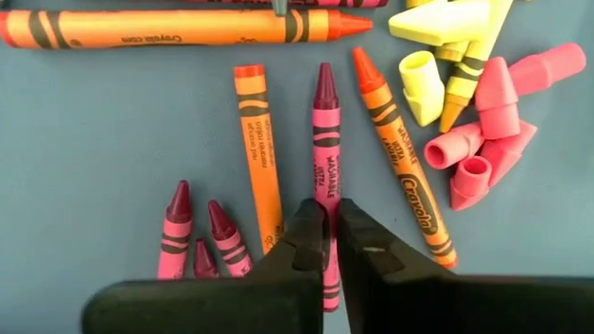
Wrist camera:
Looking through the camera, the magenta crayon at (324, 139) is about 94 millimetres away.
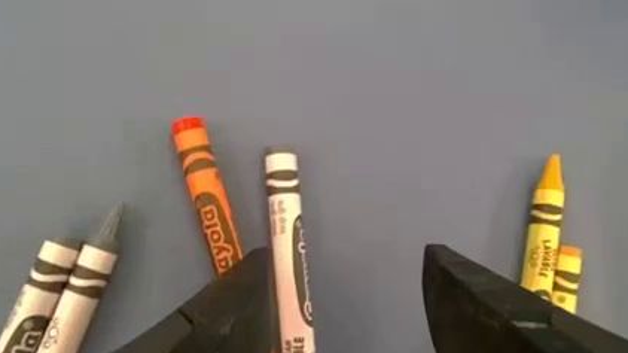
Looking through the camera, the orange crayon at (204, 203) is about 123 millimetres away.
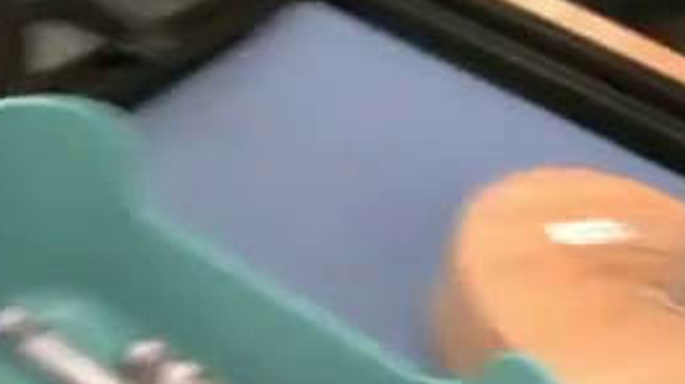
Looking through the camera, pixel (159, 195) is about 283 millimetres away.
